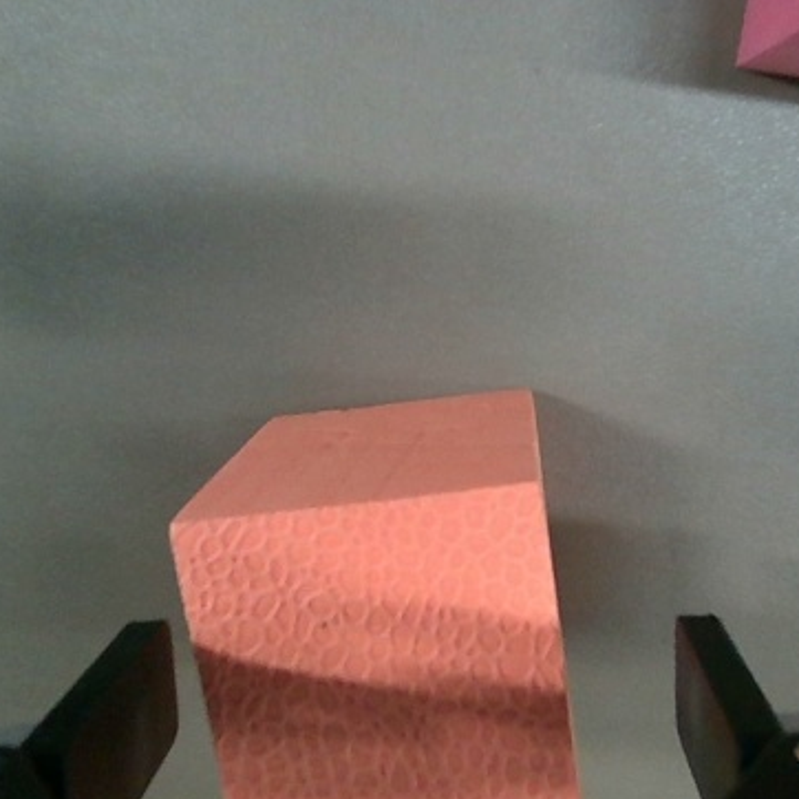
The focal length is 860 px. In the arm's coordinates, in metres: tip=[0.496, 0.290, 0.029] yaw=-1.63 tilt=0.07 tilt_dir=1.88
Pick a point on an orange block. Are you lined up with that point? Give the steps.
Orange block: pixel (382, 645)
Where the gripper would land: (428, 629)
Error right in the picture ≈ -0.002 m
Error up in the picture ≈ 0.015 m
Picture right, in the arm's axes = (cos(yaw), sin(yaw)) = (cos(-1.63), sin(-1.63)) = (-0.059, -0.998)
Picture up, in the arm's axes = (-sin(yaw), cos(yaw)) = (0.998, -0.059)
Move = error right × picture right + error up × picture up = -0.002 × (-0.059, -0.998) + 0.015 × (0.998, -0.059) = (0.015, 0.001) m
New position = tip + move = (0.496, 0.290) + (0.015, 0.001) = (0.511, 0.291) m
Length of the move = √(0.015² + 0.001²) = 0.015 m
Lined up (within 0.02 m)? 0.015 < 0.02, so yes
